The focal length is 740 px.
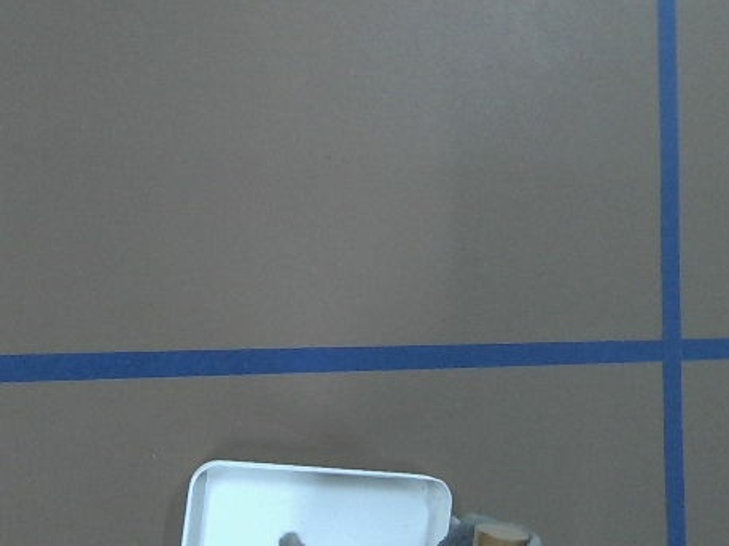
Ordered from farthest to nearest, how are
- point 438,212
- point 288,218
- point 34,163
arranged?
point 438,212, point 288,218, point 34,163

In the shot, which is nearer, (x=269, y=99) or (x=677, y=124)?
(x=269, y=99)

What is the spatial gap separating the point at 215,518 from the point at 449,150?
177 millimetres

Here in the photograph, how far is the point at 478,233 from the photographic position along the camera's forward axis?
319 mm

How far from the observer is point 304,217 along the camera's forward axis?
29.6 centimetres

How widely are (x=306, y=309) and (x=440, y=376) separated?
0.209 feet

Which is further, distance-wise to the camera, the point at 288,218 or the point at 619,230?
the point at 619,230

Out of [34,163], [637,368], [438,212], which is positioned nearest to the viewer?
[34,163]

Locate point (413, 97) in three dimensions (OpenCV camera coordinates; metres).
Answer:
(0.020, -0.073, 0.314)

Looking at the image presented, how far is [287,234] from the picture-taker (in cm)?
29.3

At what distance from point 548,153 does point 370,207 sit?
0.284 feet

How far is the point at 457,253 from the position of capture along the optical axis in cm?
31.5

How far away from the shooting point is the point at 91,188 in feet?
0.892

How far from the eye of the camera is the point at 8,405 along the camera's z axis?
25.8 centimetres

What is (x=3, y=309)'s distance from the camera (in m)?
0.260

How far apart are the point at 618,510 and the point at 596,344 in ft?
0.246

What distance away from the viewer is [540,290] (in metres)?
0.326

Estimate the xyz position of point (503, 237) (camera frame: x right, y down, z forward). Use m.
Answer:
(0.060, -0.015, 0.323)

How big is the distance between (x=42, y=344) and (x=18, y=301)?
0.057ft

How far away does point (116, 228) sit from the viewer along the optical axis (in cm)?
27.4

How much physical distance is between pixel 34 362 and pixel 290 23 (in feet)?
0.537

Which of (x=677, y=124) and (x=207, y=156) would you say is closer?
(x=207, y=156)

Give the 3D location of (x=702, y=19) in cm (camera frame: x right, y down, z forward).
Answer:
(15.9, -11.9, 36.3)
